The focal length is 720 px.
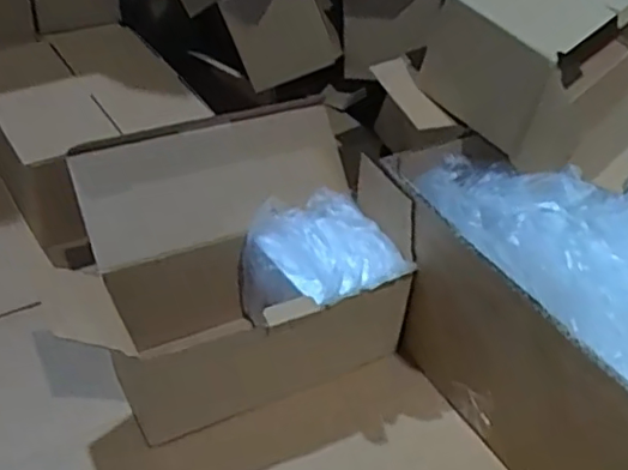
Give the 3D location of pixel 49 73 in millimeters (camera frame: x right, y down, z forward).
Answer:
(-264, -161, 722)

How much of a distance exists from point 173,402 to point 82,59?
0.380 m

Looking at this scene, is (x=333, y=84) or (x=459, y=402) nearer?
(x=459, y=402)

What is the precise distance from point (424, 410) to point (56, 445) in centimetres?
27.3

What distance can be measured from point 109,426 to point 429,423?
0.237m

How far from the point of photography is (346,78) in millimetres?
707

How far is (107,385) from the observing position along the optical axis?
0.539 m

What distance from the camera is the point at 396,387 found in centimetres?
57.0

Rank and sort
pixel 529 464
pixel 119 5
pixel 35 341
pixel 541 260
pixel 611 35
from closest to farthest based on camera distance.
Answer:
pixel 541 260 < pixel 529 464 < pixel 35 341 < pixel 611 35 < pixel 119 5

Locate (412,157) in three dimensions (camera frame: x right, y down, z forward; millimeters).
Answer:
(78, -61, 569)

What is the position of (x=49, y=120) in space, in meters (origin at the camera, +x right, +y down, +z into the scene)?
(-0.244, -0.106, 0.669)

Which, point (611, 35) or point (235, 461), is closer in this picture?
point (235, 461)

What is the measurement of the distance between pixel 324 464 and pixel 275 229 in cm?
17.6

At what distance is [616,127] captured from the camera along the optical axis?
0.596 metres

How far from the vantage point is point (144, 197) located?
54.2cm

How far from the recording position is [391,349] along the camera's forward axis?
0.597 meters

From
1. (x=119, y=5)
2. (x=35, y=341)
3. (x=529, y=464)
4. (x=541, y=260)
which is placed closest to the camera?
(x=541, y=260)

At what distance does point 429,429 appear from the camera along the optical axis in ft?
1.779

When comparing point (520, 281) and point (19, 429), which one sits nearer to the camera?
point (520, 281)

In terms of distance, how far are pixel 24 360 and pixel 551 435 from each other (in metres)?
0.392

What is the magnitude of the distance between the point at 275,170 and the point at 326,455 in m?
0.224

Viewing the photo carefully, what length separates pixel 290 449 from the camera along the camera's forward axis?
1.716 ft

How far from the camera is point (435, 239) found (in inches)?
20.50
